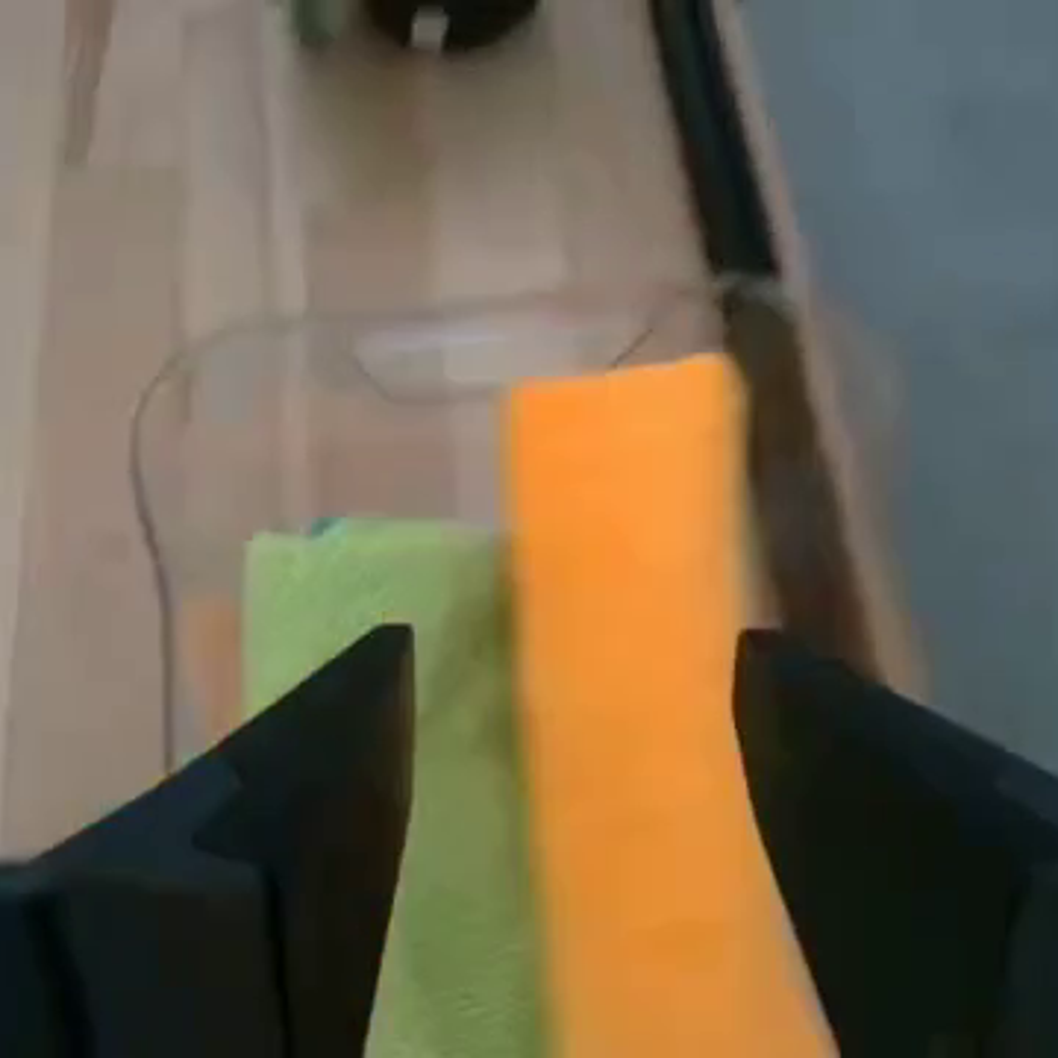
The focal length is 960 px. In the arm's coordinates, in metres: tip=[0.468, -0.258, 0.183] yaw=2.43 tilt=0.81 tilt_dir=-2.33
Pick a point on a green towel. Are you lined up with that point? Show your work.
Green towel: at (365, 574)
Spot straight below the gripper: (503, 842)
Error right in the picture: about -0.034 m
Error up in the picture: about 0.054 m
Picture right, in the arm's axes = (cos(yaw), sin(yaw)) = (cos(2.43), sin(2.43)) = (-0.757, 0.653)
Picture up, in the arm's axes = (-sin(yaw), cos(yaw)) = (-0.653, -0.757)
Move = error right * picture right + error up * picture up = -0.034 * (-0.757, 0.653) + 0.054 * (-0.653, -0.757) = (-0.010, -0.063) m
Goal = tip + move = (0.468, -0.258) + (-0.010, -0.063) = (0.458, -0.321) m
Length of the move = sqrt((-0.010)^2 + (-0.063)^2) = 0.064 m
Lined up (within 0.02 m)? 0.064 >= 0.02, so no
